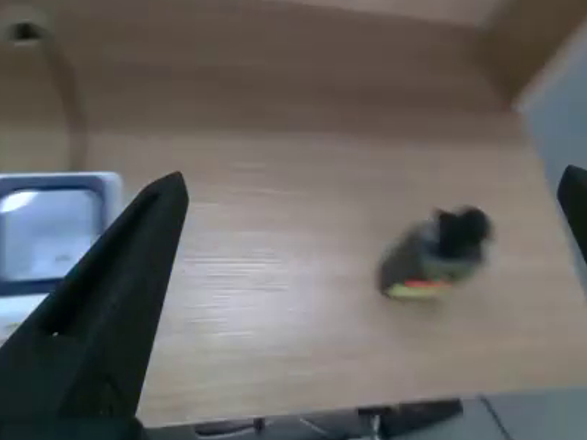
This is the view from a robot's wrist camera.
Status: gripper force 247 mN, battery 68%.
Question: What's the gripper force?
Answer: 247 mN

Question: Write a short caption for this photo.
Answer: A blurry view from between black gripper fingers of a wooden surface with a small dark object on it.

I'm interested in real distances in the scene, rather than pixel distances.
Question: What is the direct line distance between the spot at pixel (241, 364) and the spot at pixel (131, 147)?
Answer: 23.5cm

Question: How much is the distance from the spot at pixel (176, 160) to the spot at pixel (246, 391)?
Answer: 23.1cm

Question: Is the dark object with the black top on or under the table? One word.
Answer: On

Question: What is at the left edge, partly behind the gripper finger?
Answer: It is a white, rounded-corner object with a dark blue border around a pale grey panel.

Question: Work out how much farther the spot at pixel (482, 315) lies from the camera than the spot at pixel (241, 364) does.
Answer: 6.7cm

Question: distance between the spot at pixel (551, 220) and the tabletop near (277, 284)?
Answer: 35.0cm

